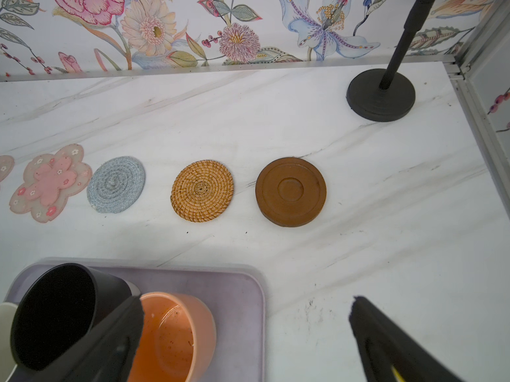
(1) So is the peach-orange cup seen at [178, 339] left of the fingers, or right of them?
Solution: Left
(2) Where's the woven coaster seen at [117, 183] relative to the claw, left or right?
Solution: Left
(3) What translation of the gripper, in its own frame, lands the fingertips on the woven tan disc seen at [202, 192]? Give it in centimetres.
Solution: Left 8 cm; down 8 cm; forward 26 cm
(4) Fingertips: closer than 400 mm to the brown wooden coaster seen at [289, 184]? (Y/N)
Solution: Y
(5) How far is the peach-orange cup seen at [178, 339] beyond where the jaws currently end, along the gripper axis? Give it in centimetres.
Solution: 10 cm
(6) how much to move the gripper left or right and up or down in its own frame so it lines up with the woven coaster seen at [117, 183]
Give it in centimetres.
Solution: Left 23 cm; down 8 cm
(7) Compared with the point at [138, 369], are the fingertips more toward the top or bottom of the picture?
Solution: Top
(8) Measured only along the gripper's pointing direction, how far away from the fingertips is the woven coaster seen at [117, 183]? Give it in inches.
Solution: 11 in
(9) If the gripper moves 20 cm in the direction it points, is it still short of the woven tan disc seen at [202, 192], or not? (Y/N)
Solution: Y
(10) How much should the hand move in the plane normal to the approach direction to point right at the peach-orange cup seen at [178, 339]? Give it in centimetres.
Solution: Left 9 cm; down 19 cm
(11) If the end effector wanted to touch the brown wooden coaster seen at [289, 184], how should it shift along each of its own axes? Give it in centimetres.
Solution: Right 7 cm; down 6 cm; forward 25 cm
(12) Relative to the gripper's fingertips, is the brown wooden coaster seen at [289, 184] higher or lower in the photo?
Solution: Higher
